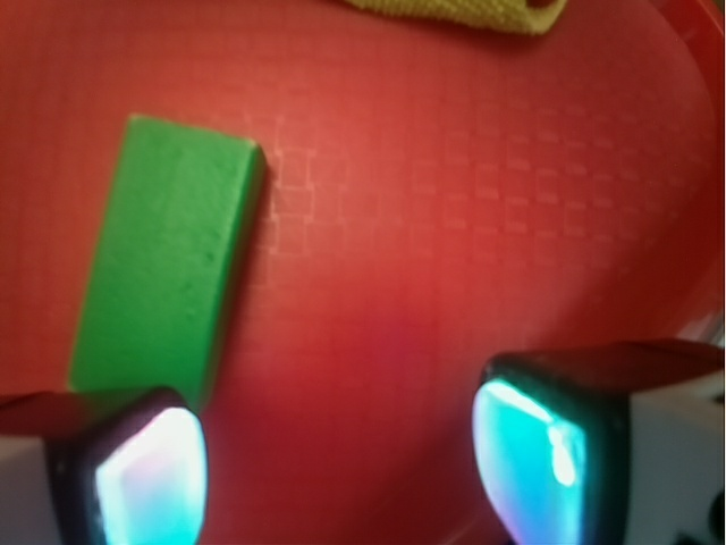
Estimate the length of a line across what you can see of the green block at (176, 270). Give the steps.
Actual size ≈ 2.9 cm
Edge pixels: (95, 250), (234, 284)
Size in the image = √((234 - 95)² + (284 - 250)²) = 143 px
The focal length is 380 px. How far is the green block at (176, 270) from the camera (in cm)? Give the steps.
Depth = focal length · actual size / size in the image = 380 · 2.9 / 143 = 7.7 cm
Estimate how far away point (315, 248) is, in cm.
9.2
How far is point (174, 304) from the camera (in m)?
0.075
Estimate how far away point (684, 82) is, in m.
0.098
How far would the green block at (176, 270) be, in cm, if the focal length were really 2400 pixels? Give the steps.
Depth = focal length · actual size / size in the image = 2400 · 2.9 / 143 = 48.7 cm
